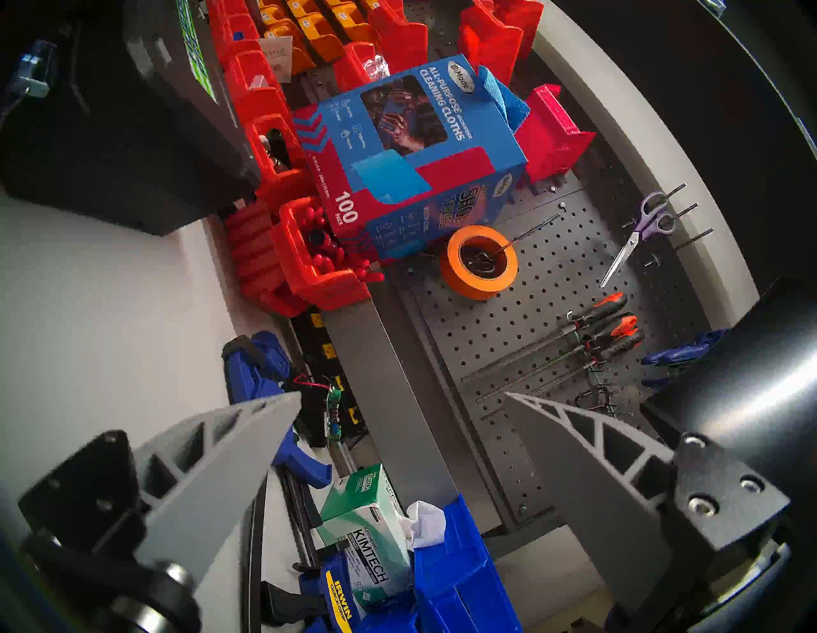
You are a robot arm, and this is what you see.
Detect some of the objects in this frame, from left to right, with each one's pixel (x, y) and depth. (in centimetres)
1. red plastic bin: [226, 47]; 39.8 cm
2. red plastic bin: [250, 104]; 38.8 cm
3. red plastic bin: [259, 126]; 36.3 cm
4. red plastic bin: [262, 280]; 40.2 cm
5. yellow plastic bin: [319, 33]; 56.4 cm
6. red plastic bin: [337, 289]; 38.5 cm
7. yellow plastic bin: [348, 15]; 53.5 cm
8. red plastic bin: [350, 73]; 41.2 cm
9. green Kimtech wipes box: [362, 509]; 31.9 cm
10. blue cleaning cloths box: [400, 163]; 34.2 cm
11. red plastic bin: [403, 44]; 46.2 cm
12. blue plastic bin: [459, 588]; 34.1 cm
13. orange tape roll: [467, 284]; 45.1 cm
14. red plastic bin: [483, 39]; 45.1 cm
15. red plastic bin: [551, 143]; 44.4 cm
16. purple-handled scissors: [654, 219]; 43.9 cm

